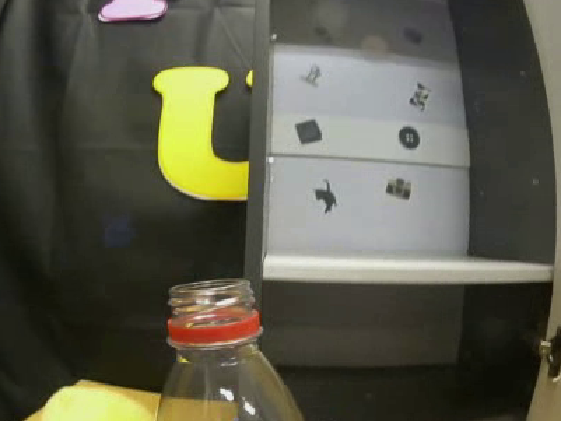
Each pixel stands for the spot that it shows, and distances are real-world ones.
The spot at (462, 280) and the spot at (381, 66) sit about 46.9 centimeters from each other.
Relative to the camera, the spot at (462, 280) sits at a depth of 41.7 centimeters.
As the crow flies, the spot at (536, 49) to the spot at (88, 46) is 94.9 centimeters.
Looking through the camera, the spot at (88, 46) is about 94.6 centimeters away.
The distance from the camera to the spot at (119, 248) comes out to 87.4 centimeters.
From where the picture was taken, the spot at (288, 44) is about 72.3 centimeters away.
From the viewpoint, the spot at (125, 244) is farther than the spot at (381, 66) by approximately 15.5 centimeters.
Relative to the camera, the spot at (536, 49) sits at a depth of 46.0 centimeters.
